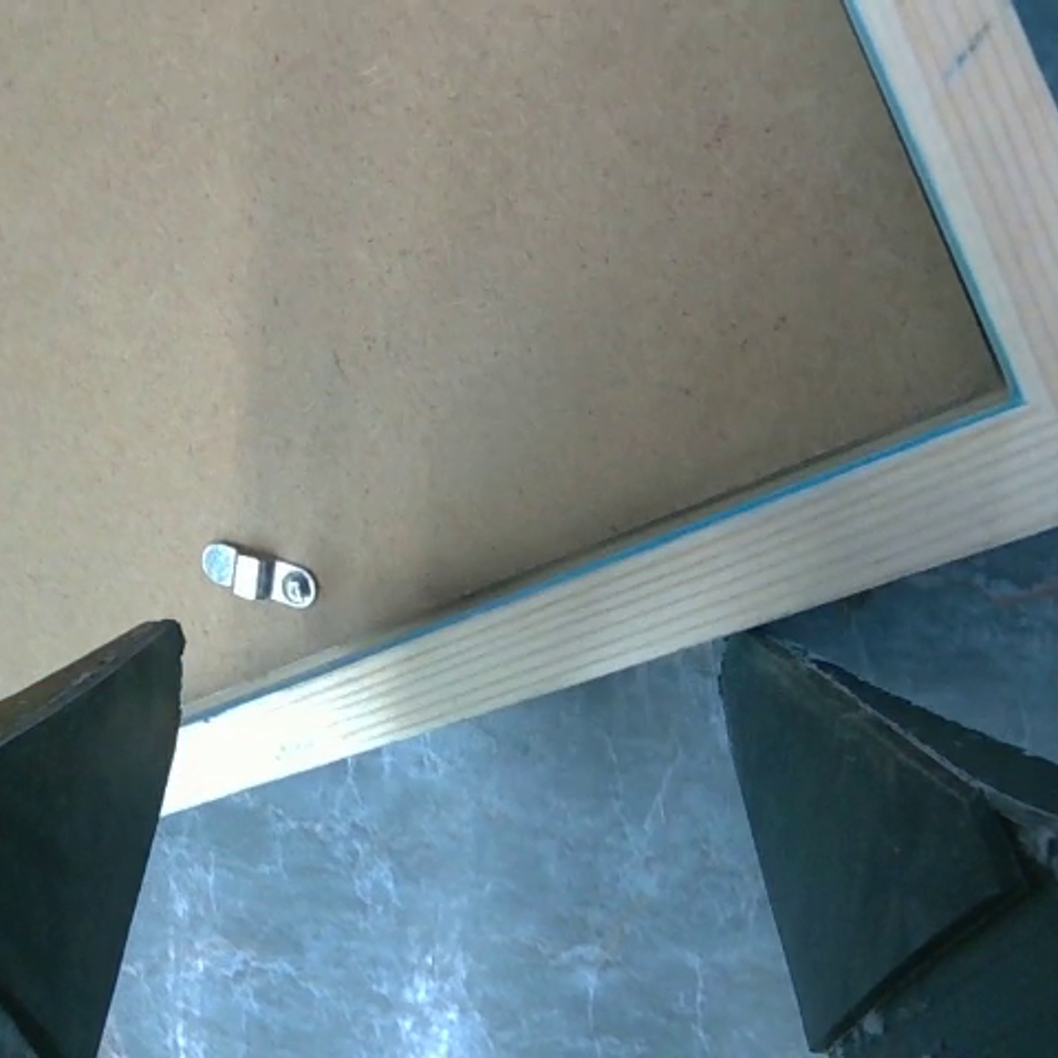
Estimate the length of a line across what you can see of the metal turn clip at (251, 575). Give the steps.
True size: about 2.3 cm
Opposite edges: (203, 559), (316, 596)
Size in pixels = sqrt((316 - 203)^2 + (596 - 559)^2) = 119 px
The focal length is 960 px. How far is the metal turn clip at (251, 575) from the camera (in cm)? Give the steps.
Distance = focal length * true size / size in pixels = 960 * 2.3 / 119 = 18.6 cm
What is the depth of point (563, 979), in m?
0.179
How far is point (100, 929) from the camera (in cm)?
11.3
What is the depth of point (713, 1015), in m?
0.168
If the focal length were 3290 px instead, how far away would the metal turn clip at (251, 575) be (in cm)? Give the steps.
Distance = focal length * true size / size in pixels = 3290 * 2.3 / 119 = 63.6 cm
